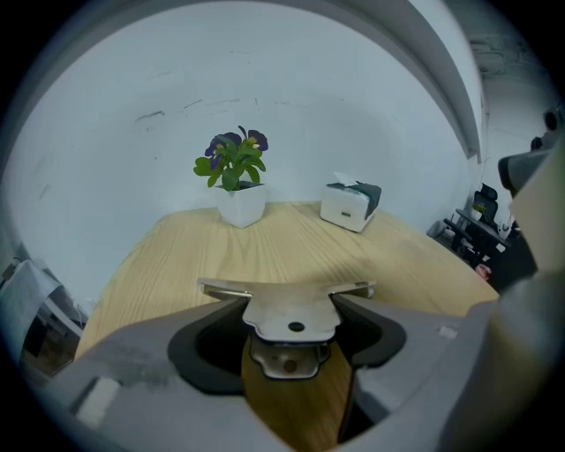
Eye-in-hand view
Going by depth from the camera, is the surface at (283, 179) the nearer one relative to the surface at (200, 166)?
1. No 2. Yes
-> 1
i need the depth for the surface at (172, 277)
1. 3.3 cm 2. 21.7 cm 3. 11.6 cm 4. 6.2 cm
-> 3
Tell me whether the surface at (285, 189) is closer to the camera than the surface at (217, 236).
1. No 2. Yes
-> 1
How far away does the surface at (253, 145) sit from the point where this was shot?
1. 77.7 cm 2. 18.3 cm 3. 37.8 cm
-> 2
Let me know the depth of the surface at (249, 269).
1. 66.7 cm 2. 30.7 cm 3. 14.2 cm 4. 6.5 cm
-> 3
